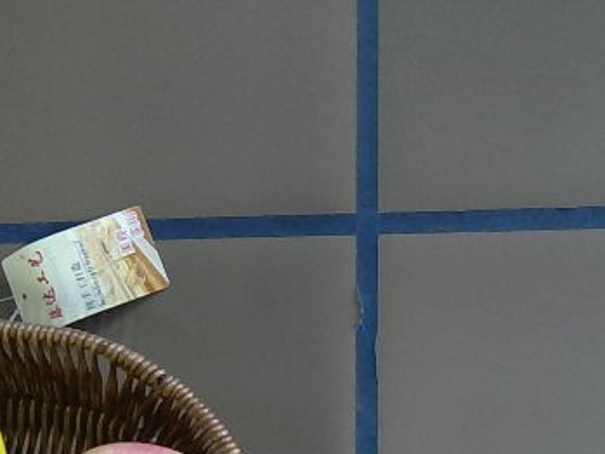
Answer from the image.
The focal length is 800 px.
1. Before I go further, how long is the small paper tag at (101, 264)?
That's around 7.0 centimetres.
2. How broad is the small paper tag at (101, 264)?
It's about 4.2 centimetres across.
3. Give me the depth of the small paper tag at (101, 264).
It's roughly 37.7 centimetres from the lens.
